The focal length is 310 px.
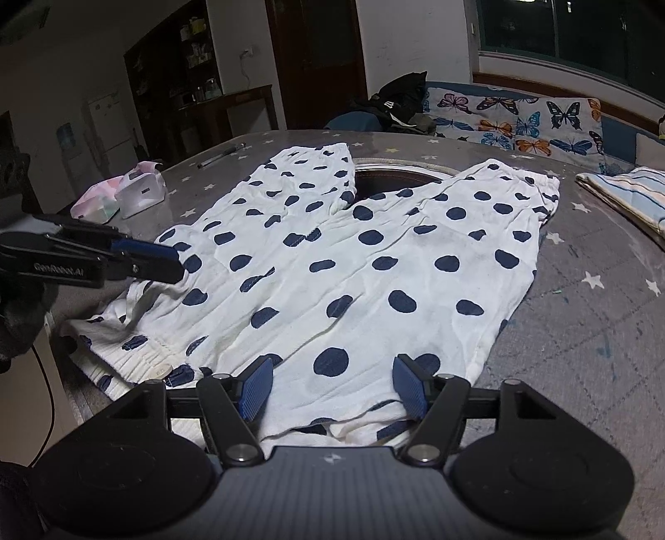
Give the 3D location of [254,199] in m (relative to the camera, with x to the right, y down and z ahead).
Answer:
(-0.099, -0.115, 0.386)

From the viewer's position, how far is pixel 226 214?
34.8cm

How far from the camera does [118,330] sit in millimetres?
197

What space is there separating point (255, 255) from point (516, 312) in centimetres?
22.1

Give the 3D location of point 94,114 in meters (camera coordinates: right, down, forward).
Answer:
(-3.131, -2.280, 2.686)

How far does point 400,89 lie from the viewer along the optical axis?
1631mm

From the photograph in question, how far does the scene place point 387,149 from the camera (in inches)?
19.95

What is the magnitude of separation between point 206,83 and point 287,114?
0.932m

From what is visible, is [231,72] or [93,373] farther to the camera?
[231,72]

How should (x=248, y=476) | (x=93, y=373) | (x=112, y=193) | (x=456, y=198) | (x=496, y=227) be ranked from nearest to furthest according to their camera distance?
(x=248, y=476)
(x=93, y=373)
(x=496, y=227)
(x=456, y=198)
(x=112, y=193)

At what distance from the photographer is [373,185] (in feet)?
1.262

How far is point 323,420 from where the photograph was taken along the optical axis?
14.6 cm

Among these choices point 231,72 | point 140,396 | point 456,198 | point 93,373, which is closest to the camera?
point 140,396

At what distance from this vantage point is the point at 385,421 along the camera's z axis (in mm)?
146

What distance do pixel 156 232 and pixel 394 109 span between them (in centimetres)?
153.2

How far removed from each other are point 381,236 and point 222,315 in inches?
5.95

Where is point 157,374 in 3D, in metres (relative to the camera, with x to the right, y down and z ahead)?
(-0.109, 0.055, 0.167)

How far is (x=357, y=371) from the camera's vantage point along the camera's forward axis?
6.66 inches

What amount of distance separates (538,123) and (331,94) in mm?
1637

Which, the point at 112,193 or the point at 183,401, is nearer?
the point at 183,401

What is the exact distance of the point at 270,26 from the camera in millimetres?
1914

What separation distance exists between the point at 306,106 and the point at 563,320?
2.747 meters

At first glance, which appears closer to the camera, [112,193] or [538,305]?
[538,305]
